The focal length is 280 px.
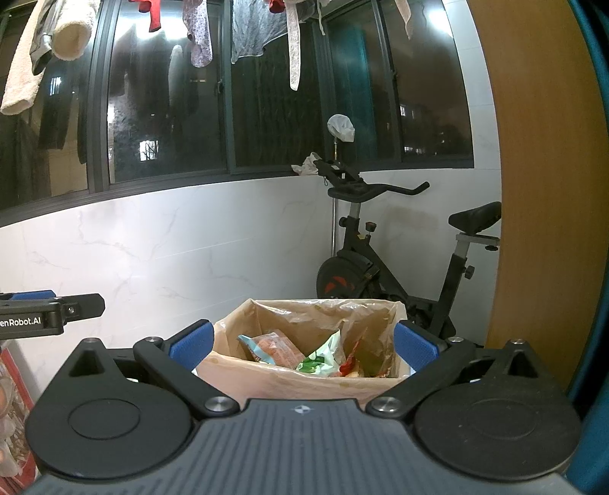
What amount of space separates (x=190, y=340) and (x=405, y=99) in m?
1.709

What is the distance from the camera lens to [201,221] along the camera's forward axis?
51.96 inches

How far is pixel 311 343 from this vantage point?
51.9 centimetres

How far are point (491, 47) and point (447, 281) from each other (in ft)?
2.937

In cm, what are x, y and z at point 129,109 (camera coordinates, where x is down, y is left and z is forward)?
(-73.9, 89.4, 111.1)

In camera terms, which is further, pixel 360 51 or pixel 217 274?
pixel 360 51

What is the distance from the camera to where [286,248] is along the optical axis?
1646mm

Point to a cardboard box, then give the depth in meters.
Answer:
(289,375), 0.320 meters

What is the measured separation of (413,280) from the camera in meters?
1.490

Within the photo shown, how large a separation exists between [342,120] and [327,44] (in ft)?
2.279

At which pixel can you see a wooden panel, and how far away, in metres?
(541,190), 0.472 metres

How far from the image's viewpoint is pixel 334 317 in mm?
503

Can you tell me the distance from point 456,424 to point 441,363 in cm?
3.0

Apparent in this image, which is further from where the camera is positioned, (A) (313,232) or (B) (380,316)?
(A) (313,232)

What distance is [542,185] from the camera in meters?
0.465

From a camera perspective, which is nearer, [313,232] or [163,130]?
[163,130]

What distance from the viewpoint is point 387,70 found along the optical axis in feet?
4.607

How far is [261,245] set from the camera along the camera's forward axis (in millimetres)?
1547

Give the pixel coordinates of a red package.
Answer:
(13, 411)

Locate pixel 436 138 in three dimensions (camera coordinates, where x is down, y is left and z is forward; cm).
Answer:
(-60.0, -69.4, 128.4)
